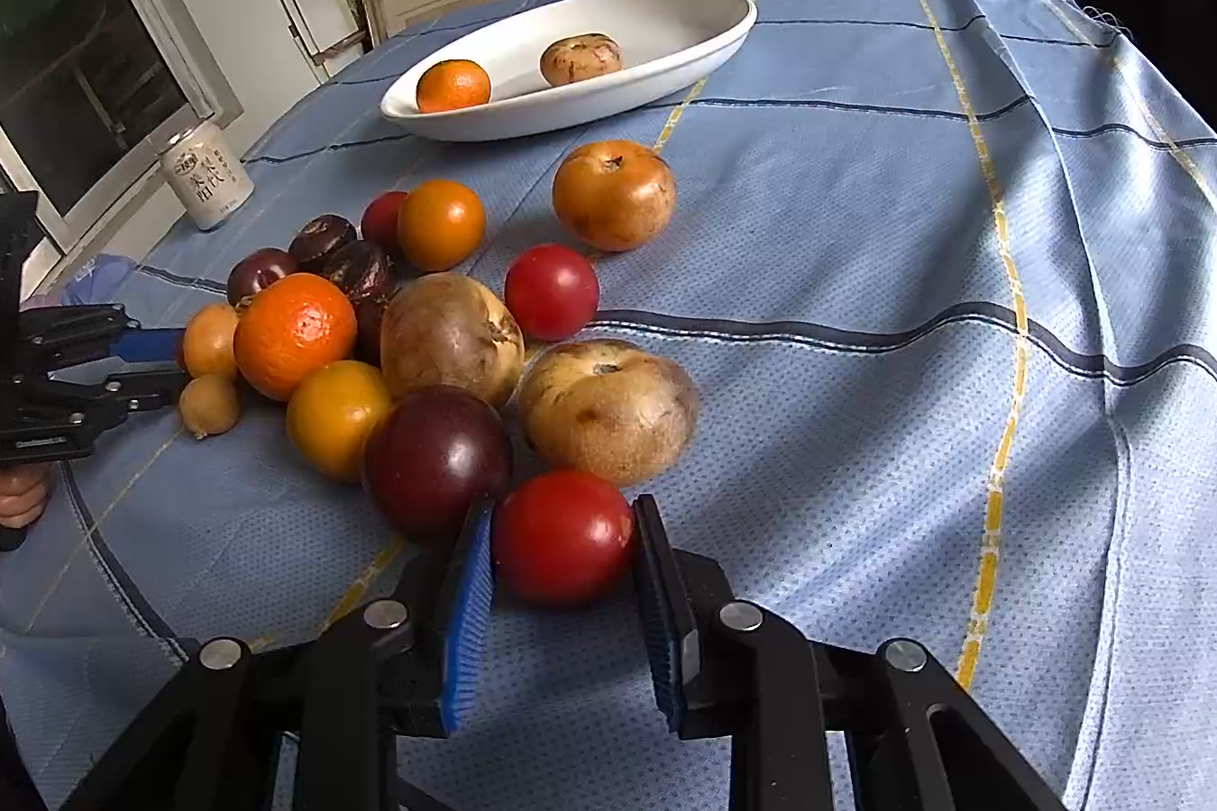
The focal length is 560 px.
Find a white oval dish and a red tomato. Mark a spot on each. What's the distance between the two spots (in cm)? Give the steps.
White oval dish: at (674, 35), depth ≈ 35.0 cm
Red tomato: at (559, 531), depth ≈ 10.5 cm
Gap across the image ≈ 29.0 cm
Depth gap = 35.0 - 10.5 = 24.5 cm
Distance = √(gap across the image² + depth gap²) = √(29.0² + 24.5²) = 38.0 cm
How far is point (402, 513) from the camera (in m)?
0.120
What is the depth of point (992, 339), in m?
0.118
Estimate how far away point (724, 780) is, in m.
0.086
